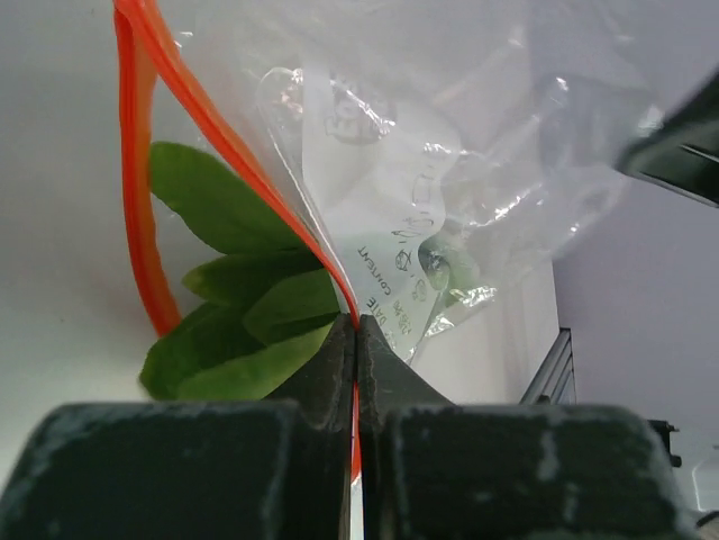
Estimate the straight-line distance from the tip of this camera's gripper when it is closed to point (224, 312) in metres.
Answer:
0.058

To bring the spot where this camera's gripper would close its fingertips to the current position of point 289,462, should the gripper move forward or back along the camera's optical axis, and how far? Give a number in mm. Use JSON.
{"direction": "back", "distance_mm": 114}

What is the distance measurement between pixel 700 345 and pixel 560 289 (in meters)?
0.214

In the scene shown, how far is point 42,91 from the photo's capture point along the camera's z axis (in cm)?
13.6

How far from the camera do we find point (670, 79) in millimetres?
604

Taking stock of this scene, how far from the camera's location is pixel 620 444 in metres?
0.032

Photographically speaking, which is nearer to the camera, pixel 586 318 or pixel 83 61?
pixel 83 61

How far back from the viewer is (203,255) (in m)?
0.180

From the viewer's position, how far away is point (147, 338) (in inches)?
6.28

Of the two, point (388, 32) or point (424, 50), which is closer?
point (388, 32)

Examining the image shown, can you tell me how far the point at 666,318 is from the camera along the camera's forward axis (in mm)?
676

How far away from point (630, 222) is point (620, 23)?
287mm

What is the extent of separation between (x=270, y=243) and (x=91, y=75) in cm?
8.5

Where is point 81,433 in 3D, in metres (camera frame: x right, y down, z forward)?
(-0.021, 0.012, 0.033)

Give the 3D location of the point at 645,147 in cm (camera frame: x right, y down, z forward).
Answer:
(15.7, -6.8, 24.0)

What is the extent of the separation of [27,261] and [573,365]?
0.818 m

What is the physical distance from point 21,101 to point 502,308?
1.482ft

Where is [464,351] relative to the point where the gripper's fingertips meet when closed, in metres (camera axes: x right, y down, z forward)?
(0.094, 0.054, 0.245)

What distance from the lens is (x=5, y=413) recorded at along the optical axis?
0.125 m

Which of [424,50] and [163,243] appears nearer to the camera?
[163,243]

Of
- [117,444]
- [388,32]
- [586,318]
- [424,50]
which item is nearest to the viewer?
[117,444]

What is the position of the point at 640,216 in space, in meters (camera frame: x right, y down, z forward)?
(0.424, -0.083, 0.661)

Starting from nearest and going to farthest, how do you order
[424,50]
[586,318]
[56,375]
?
[56,375] → [424,50] → [586,318]

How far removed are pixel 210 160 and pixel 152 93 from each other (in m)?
0.031

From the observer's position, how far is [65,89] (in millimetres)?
142

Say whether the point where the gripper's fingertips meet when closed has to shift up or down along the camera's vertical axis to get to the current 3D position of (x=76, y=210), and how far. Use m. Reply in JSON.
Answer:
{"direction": "up", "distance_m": 0.038}

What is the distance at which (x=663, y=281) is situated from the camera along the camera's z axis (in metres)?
0.665
